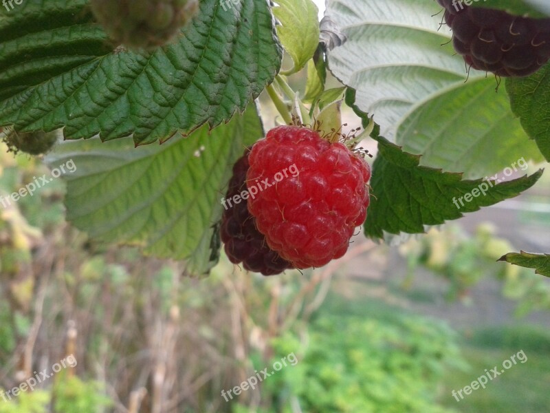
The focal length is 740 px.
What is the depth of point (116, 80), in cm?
9.5
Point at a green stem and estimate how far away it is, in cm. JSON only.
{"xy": [293, 98], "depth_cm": 10.8}
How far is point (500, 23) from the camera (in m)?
0.095
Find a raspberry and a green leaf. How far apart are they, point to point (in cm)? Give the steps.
Raspberry: pixel (306, 195), depth ≈ 10.8 cm
Green leaf: pixel (157, 189), depth ≈ 13.5 cm
Gap across the image ≈ 2.6 cm
Depth gap = 13.5 - 10.8 = 2.7 cm
Distance = sqrt(gap across the image^2 + depth gap^2) = sqrt(2.6^2 + 2.7^2) = 3.7 cm
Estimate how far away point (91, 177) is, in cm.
14.0
